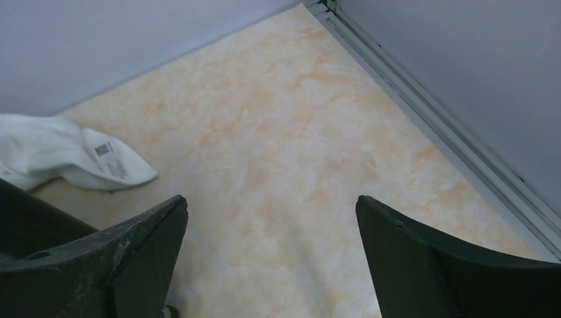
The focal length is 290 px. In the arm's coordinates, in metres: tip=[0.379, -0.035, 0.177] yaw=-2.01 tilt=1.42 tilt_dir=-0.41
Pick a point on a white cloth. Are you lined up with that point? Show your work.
White cloth: at (60, 156)
Spot straight below the gripper: (303, 264)
Error right in the picture ≈ -0.260 m
Error up in the picture ≈ 0.107 m
Picture right, in the arm's axes = (cos(yaw), sin(yaw)) = (cos(-2.01), sin(-2.01)) = (-0.425, -0.905)
Picture up, in the arm's axes = (-sin(yaw), cos(yaw)) = (0.905, -0.425)
Move = error right × picture right + error up × picture up = -0.260 × (-0.425, -0.905) + 0.107 × (0.905, -0.425) = (0.207, 0.190) m
Goal = tip + move = (0.379, -0.035) + (0.207, 0.190) = (0.586, 0.155) m
Length of the move = √(0.207² + 0.190²) = 0.281 m
Lined up (within 0.02 m)? 0.281 ≥ 0.02, so no
